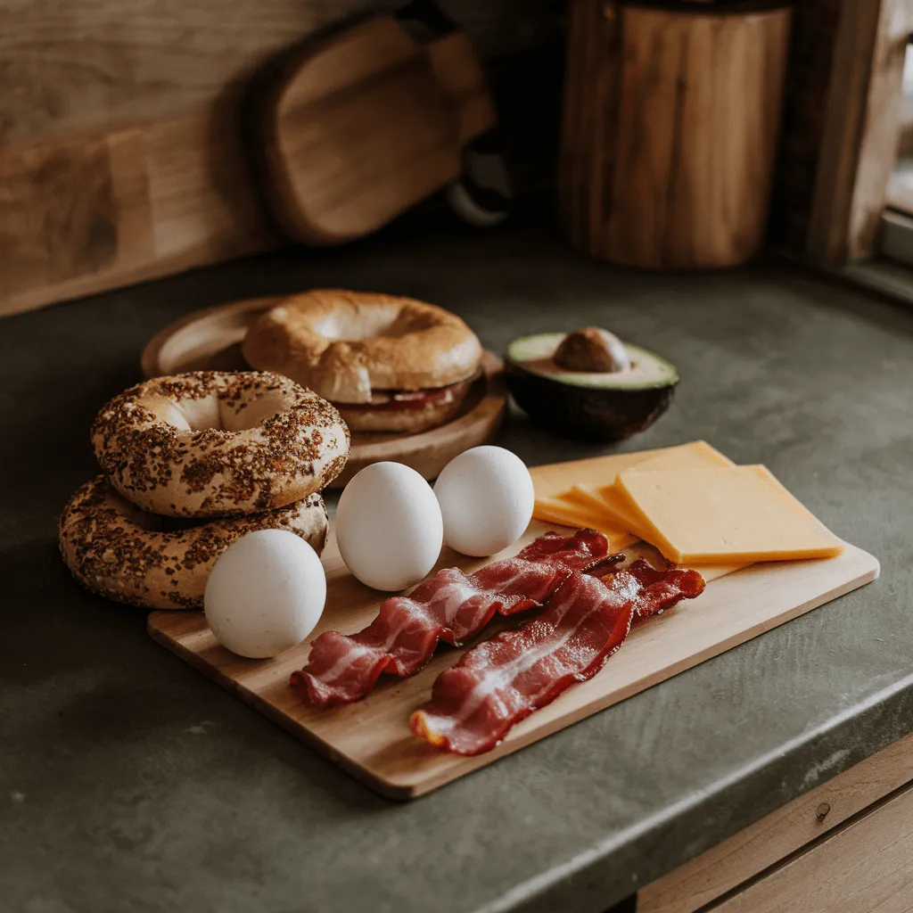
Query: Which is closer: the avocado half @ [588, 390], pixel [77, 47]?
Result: avocado half @ [588, 390]
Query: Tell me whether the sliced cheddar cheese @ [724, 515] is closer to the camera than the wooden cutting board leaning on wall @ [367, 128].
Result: Yes.
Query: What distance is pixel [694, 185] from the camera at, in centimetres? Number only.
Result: 117.4
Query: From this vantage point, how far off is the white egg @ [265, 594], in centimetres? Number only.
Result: 75.2
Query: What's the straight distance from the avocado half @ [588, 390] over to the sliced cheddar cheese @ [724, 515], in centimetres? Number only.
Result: 10.6
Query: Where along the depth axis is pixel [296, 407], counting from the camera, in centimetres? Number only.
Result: 84.1
